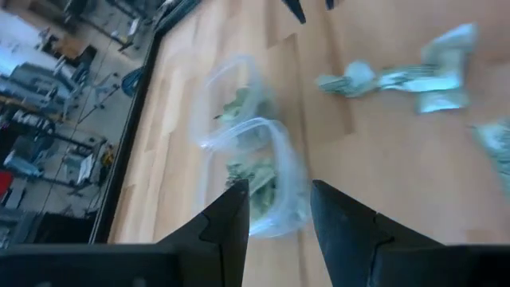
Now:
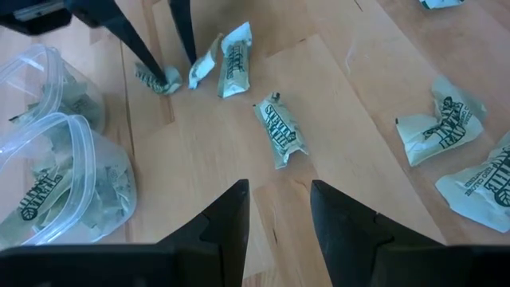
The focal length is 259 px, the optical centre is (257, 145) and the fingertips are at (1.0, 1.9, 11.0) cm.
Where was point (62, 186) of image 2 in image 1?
[255, 184]
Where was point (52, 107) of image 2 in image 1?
[249, 110]
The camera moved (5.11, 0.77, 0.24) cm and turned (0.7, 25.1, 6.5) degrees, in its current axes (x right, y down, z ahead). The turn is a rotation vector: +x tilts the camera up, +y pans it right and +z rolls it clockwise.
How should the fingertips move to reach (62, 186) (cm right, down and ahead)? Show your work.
In image 1: (255, 184)
Lens distortion: small
Without the rotation = (255, 184) rotated by (-0.7, -25.1, -6.5) degrees = (139, 198)
Parallax in x = 139 − 62 = 77 px
Pixels from centre = 139 − 257 = -118 px
Depth = (focal length × move right − pixels from centre × move ahead) ÷ parallax = (259 × 5.11 − (-118) × 0.24) ÷ 77 = (1323.49 − (-28.32)) ÷ 77 = 1351.81 ÷ 77 = 17.6 cm
Right of the camera = (x − centre x) × depth ÷ focal length = (62 − 257) × 17.6 ÷ 259 = -13.3 cm
Down from the camera = (y − centre y) × depth ÷ focal length = (186 − 145) × 17.6 ÷ 259 = 2.8 cm
Offset = (right, down, depth) − fingertips = (-13.3, 2.8, 17.6) − (1.0, 1.9, 11.0) = (-14.3, 0.9, 6.6) cm
Would the fingertips close on that exact spot? no
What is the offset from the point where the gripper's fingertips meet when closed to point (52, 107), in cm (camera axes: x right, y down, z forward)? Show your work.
In image 1: (249, 110)
Lens distortion: small
Without the rotation = (249, 110) rotated by (-0.7, -25.1, -6.5) degrees = (122, 117)
Parallax in x = 122 − 52 = 70 px
Pixels from centre = 122 − 257 = -135 px
Depth = (focal length × move right − pixels from centre × move ahead) ÷ parallax = (259 × 5.11 − (-135) × 0.24) ÷ 70 = (1323.49 − (-32.4)) ÷ 70 = 1355.89 ÷ 70 = 19.4 cm
Right of the camera ≈ -15.6 cm
Down from the camera ≈ -2.9 cm
Offset = (right, down, depth) − fingertips = (-15.6, -2.9, 19.4) − (1.0, 1.9, 11.0) = (-16.6, -4.8, 8.4) cm
Would the fingertips close on that exact spot? no
